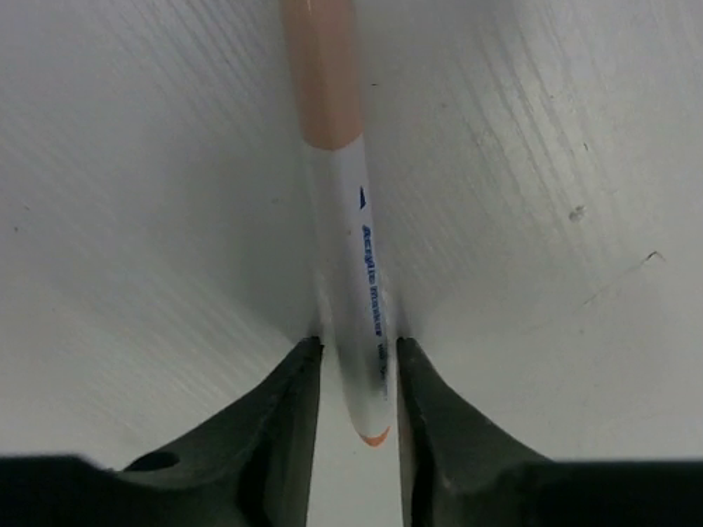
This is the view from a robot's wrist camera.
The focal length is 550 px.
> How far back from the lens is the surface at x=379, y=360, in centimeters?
Looks like 14.6 cm.
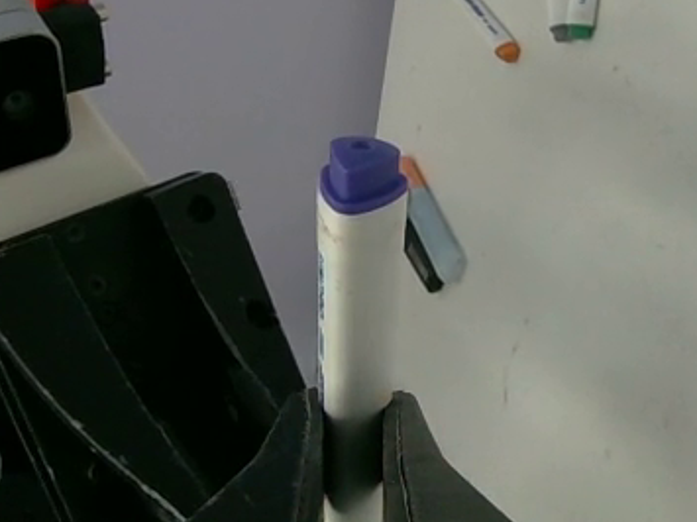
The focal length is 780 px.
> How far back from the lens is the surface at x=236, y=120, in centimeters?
Looks like 66.6 cm.
